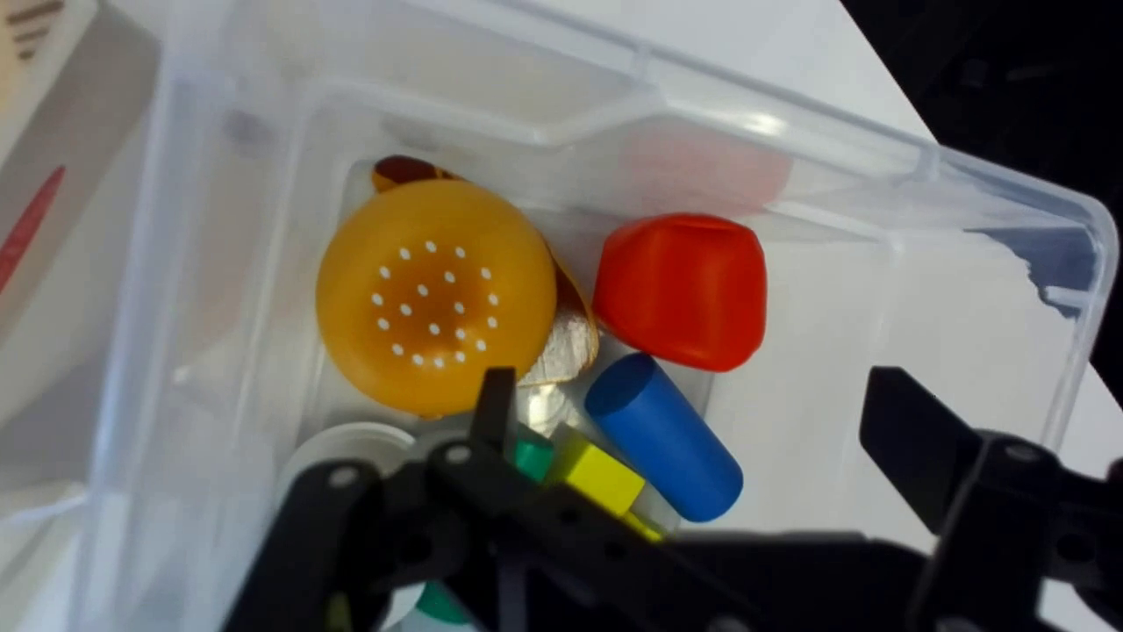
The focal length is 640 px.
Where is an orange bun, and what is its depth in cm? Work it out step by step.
Position in the image: (430, 298)
Opposite edges: (373, 400), (497, 196)
Size in pixels = √((497 - 373)² + (400 - 196)²) = 239 px
Actual size ≈ 6.9 cm
Depth = focal length · actual size / size in pixels = 640 · 6.9 / 239 = 18.5 cm
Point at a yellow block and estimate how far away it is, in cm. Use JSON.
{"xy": [601, 479], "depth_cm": 22.3}
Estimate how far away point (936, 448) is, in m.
0.128
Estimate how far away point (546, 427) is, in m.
0.232
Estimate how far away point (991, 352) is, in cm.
17.6
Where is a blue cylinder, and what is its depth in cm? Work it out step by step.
Position in the image: (662, 438)
Opposite edges: (605, 370), (726, 511)
Size in pixels = √((726 - 605)² + (511 - 370)²) = 186 px
Actual size ≈ 6.7 cm
Depth = focal length · actual size / size in pixels = 640 · 6.7 / 186 = 23.1 cm
